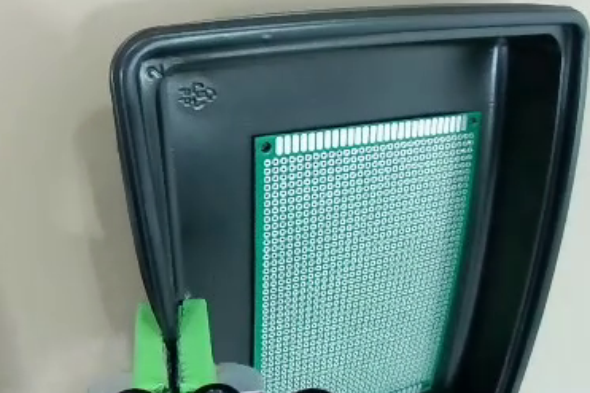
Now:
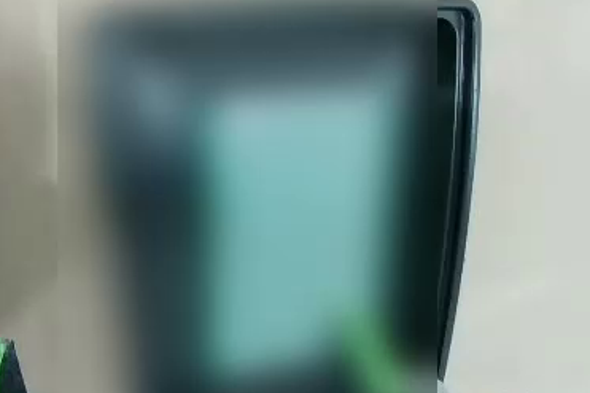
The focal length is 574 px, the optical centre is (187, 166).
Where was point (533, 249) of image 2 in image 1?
[561, 277]
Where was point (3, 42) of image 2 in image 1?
out of view
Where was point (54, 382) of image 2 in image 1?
out of view
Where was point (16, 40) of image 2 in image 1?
out of view
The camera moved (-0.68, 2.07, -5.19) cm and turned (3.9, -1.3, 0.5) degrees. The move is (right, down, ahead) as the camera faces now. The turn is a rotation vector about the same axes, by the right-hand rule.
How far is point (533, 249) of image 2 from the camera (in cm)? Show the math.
Same point in image 1: (561, 277)
Lens distortion: too large to triangulate
Depth ≈ 26.8 cm
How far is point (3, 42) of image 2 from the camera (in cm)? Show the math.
Same point in image 1: out of view, so can't triangulate
Depth ≈ 18.3 cm
